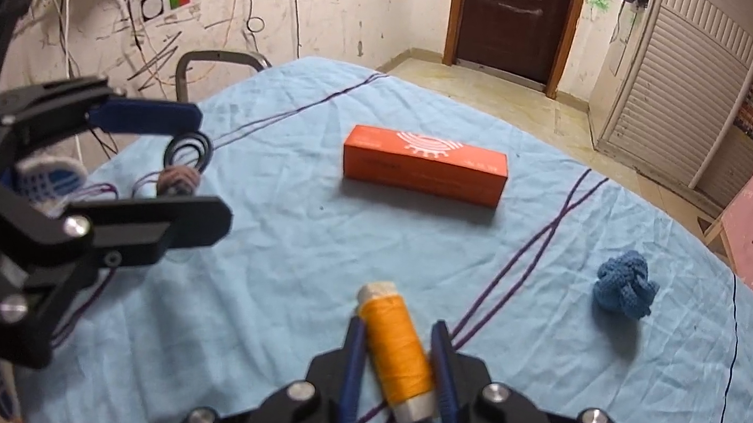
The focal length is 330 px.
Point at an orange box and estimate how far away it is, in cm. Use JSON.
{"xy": [386, 157], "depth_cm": 16.9}
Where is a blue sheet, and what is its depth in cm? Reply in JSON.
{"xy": [217, 327], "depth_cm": 12.3}
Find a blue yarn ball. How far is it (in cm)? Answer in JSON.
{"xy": [623, 289], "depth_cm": 12.6}
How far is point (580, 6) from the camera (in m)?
1.443
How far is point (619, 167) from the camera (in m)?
1.570
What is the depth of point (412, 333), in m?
0.118
